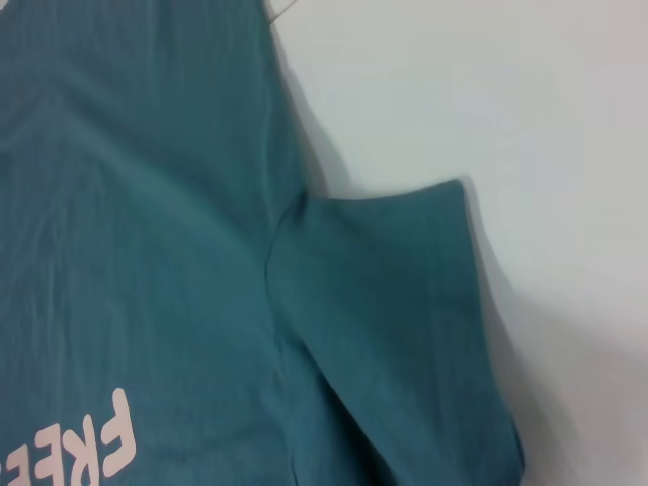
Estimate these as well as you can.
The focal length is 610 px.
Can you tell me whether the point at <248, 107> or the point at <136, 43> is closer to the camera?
the point at <248, 107>
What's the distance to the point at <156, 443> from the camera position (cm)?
around 35.1 centimeters
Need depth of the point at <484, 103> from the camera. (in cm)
around 26.9 centimeters
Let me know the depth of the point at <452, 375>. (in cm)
around 24.7 centimeters
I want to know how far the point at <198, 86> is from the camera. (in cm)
around 39.7 centimeters
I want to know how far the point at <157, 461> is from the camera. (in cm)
around 34.7 centimeters
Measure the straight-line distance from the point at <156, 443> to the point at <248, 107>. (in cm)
around 20.1 centimeters
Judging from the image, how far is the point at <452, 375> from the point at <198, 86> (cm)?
around 25.4 centimeters
